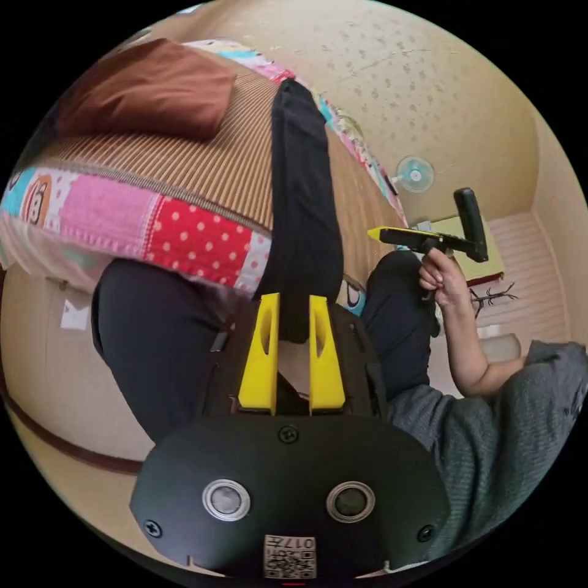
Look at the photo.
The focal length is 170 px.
How far does the camera sit from the spot at (308, 256) in centimetres?
It's 27.5 cm away.

Measure the spot at (308, 256) to the spot at (239, 276), straight line. In centimetres, please.
I get 11.7 cm.

How far away from the viewer does the spot at (358, 202) sit in centimetres?
53.1 cm.

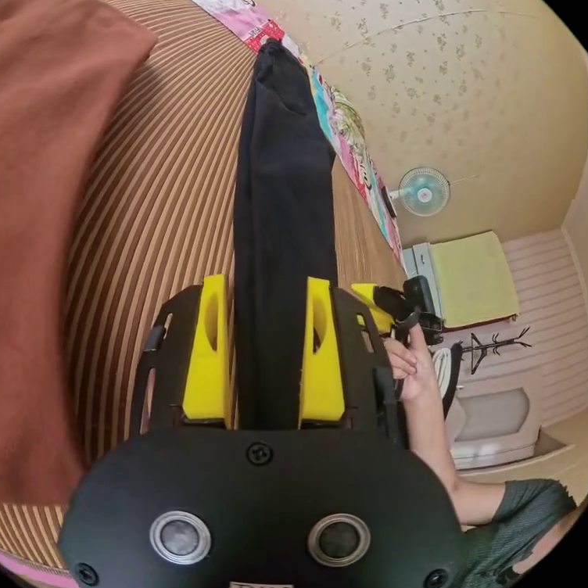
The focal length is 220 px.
How far does the camera sit from the spot at (439, 198) in centimetres?
It's 122.7 cm away.

Measure the spot at (84, 390) to the spot at (439, 198), straight line. In centimetres, please.
I get 171.6 cm.

How far away from the viewer does the spot at (379, 138) sit in centimetres?
117.6 cm.

